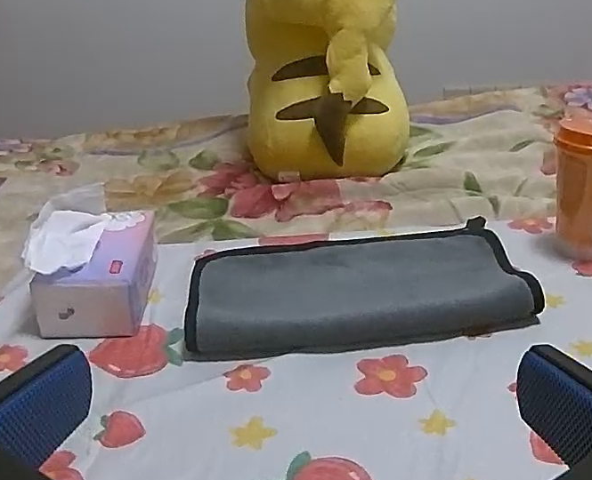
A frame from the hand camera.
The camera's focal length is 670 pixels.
### Which is at less depth: the spot at pixel [357, 203] or the spot at pixel [329, 323]?
The spot at pixel [329, 323].

### Which is more close to camera, the towel at [357, 295] or the spot at pixel [223, 34]?
The towel at [357, 295].

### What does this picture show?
The picture shows a robot gripper's view of a folded gray cloth, a tissue pack, an orange container and a yellow plush toy arranged on patterned fabrics.

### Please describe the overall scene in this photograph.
A folded gray cloth with black edging lies on a white covering printed with strawberries and flowers, between a tissue pack on the left and an orange container on the right. Behind it, a yellow plush toy with brown markings sits on a floral fabric in front of a plain gray wall. Two dark gripper fingers are visible at the lower corners.

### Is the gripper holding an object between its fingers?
No, there is nothing held between the gripper's fingers.

